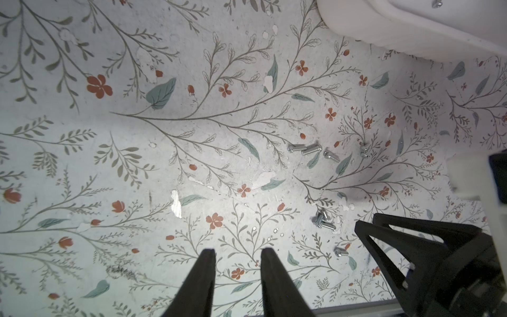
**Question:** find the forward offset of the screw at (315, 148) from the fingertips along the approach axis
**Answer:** Still 128 mm.

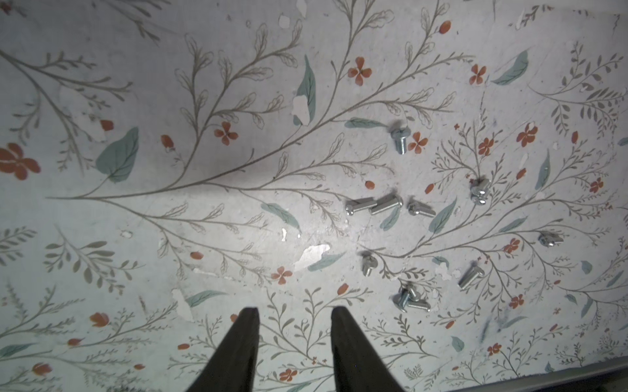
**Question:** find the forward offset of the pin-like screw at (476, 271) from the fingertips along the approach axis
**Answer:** Still 81 mm.

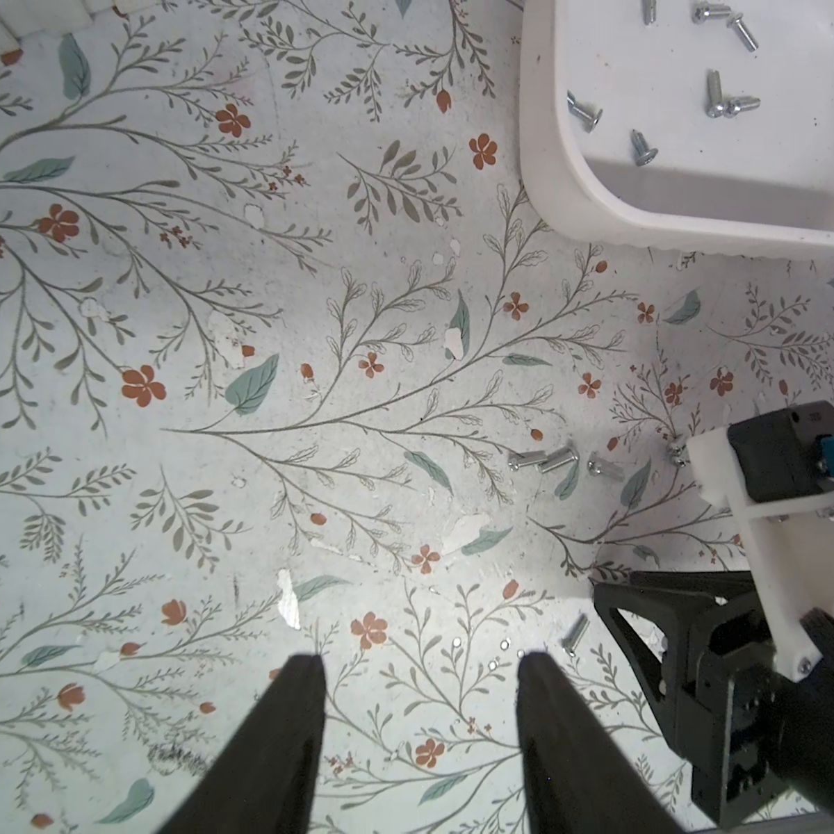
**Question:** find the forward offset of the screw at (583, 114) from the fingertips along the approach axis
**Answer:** Still 232 mm.

